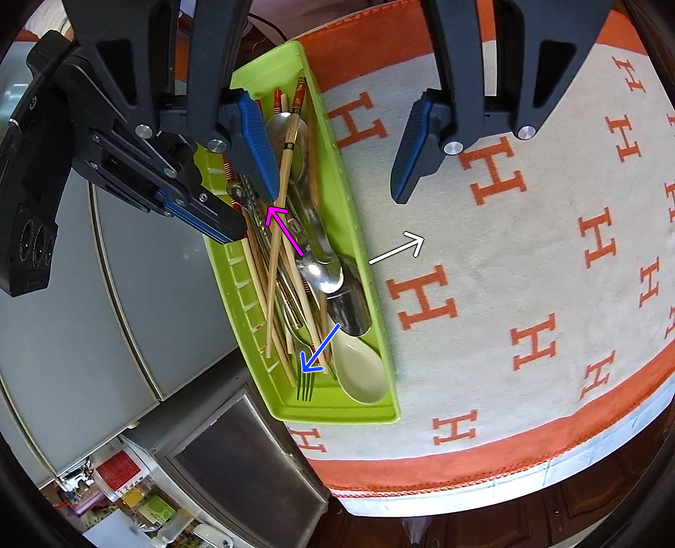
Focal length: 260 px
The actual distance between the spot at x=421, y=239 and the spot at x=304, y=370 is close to 15.5cm.
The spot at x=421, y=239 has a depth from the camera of 18.5cm.
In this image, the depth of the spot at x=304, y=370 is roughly 22.5cm.
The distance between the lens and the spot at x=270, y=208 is 20.4cm.
